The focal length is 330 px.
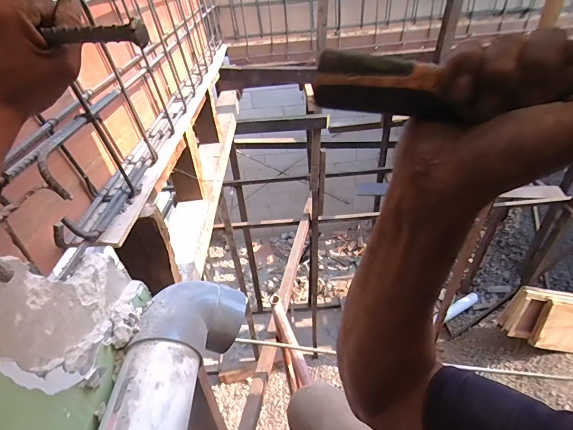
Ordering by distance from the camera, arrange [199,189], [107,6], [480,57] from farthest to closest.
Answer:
[199,189] → [107,6] → [480,57]

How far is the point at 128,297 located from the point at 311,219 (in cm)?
169.0

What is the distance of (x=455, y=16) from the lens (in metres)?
1.493

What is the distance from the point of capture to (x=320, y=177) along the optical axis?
2.050 m

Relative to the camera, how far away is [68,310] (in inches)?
17.25

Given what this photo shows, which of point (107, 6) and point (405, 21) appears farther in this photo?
point (405, 21)

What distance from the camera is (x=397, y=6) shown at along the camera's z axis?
189.3 cm

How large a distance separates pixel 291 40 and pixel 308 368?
5.652 ft

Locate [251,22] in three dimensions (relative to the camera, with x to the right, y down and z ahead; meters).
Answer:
(-0.201, -1.096, 1.880)

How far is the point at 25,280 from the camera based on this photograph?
376 millimetres

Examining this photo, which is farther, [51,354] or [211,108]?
[211,108]

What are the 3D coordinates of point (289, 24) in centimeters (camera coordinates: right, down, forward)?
(1.5, -108.2, 187.9)

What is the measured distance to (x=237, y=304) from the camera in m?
0.640

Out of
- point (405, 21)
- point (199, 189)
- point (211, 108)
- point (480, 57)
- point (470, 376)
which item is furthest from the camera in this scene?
point (405, 21)

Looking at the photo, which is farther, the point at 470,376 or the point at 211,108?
the point at 211,108

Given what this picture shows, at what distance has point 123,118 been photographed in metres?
0.805

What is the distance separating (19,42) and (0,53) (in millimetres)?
14

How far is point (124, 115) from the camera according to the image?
80.9 cm

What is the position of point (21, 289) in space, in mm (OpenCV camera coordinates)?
(-294, 83, 367)

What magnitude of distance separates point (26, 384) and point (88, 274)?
174mm

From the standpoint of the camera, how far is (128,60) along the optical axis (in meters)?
0.866

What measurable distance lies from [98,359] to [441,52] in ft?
6.495

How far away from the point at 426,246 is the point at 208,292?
18.78 inches
